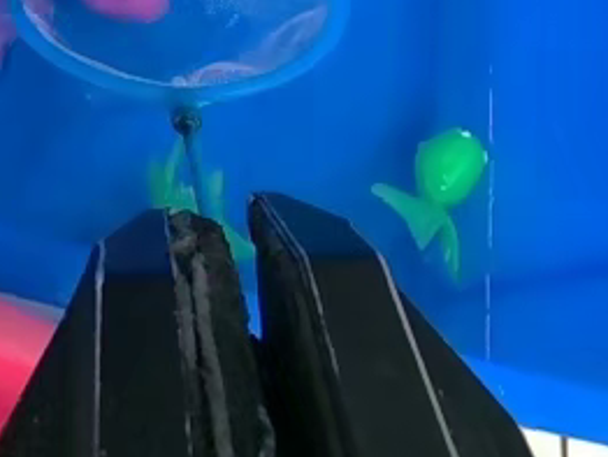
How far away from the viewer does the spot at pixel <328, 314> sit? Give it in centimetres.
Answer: 7.1 centimetres
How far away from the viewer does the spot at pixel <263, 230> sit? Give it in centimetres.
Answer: 8.8 centimetres
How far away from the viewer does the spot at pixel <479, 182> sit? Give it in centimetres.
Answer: 23.7 centimetres
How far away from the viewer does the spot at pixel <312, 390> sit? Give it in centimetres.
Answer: 6.6 centimetres
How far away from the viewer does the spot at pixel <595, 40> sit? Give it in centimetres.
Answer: 22.0 centimetres
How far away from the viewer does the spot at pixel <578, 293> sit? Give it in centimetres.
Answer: 20.9 centimetres
